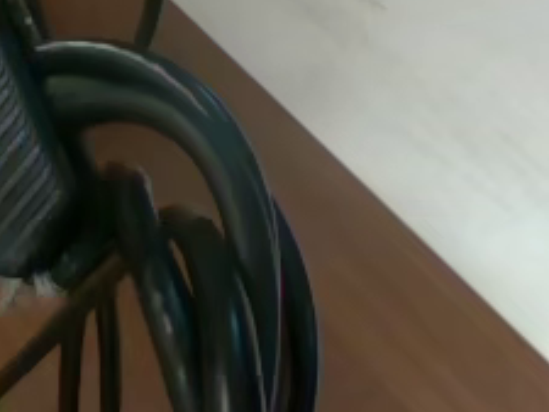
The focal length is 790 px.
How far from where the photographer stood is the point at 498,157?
66.6 cm

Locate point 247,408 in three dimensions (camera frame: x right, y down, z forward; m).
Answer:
(-0.003, 0.022, 0.086)

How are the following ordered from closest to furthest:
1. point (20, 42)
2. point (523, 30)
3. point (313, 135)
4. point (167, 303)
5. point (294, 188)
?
point (167, 303) → point (20, 42) → point (523, 30) → point (294, 188) → point (313, 135)

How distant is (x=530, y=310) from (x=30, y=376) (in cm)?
41.3

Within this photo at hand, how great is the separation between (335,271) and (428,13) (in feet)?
0.780

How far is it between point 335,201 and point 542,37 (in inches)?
10.01

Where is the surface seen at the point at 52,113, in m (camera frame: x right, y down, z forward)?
(-0.033, -0.014, 0.115)

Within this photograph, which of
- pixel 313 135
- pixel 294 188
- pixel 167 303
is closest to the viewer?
pixel 167 303

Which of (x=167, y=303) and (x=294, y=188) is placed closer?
(x=167, y=303)

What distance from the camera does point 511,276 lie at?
693mm

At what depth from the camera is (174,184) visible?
73.3cm

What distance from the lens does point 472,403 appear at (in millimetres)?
635

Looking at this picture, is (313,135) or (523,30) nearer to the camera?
(523,30)

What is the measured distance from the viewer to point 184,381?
0.288 feet

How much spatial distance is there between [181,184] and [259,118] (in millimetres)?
150

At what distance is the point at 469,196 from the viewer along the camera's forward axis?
27.63 inches

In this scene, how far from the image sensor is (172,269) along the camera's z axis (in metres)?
0.098

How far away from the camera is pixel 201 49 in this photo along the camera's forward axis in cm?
91.6

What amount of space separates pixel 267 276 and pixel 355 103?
2.265ft

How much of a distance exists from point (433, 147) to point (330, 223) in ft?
0.386

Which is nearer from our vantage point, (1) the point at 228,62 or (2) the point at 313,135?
(2) the point at 313,135

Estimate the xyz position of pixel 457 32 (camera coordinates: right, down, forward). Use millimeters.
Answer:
(152, -145, 664)

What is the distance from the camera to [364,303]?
0.685 m
